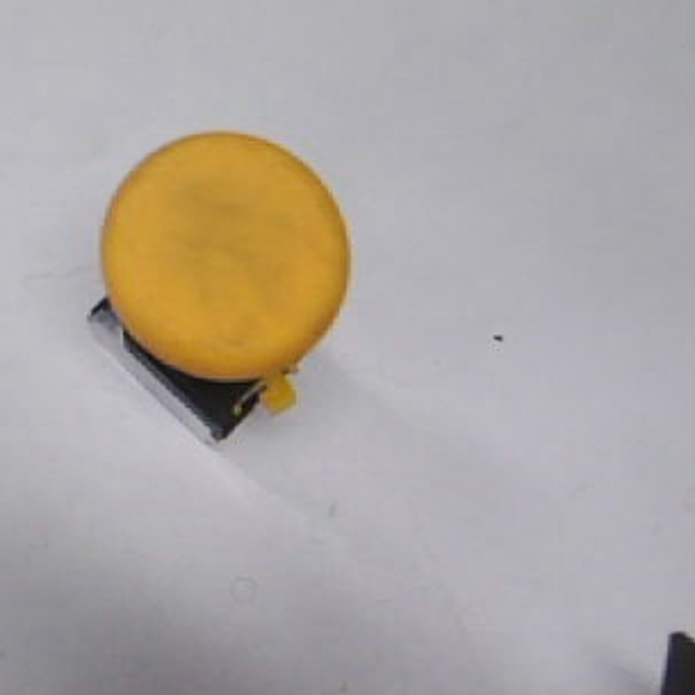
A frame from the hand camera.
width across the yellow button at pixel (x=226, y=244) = 37 mm
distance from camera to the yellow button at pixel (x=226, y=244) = 169 mm
